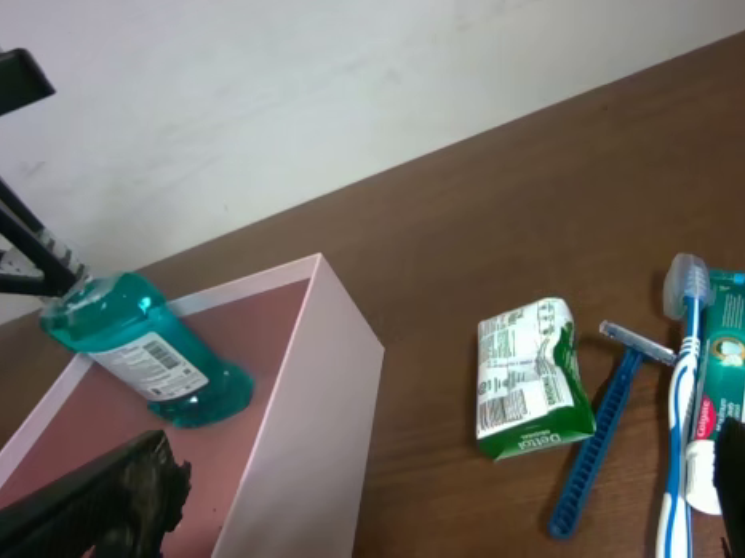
[request] how long the mouthwash bottle is, in cm? Tell me briefly.
[reply] Roughly 13.6 cm.
[request] What is the Euclidean distance between the mouthwash bottle seen at (x=111, y=320) and the toothpaste tube seen at (x=736, y=315), in cm? Answer in a sentence.
[reply] My estimate is 35.9 cm.
[request] Tell me the distance from the camera to the mouthwash bottle. [cm] Answer in a sentence.
[reply] Its depth is about 32.0 cm.
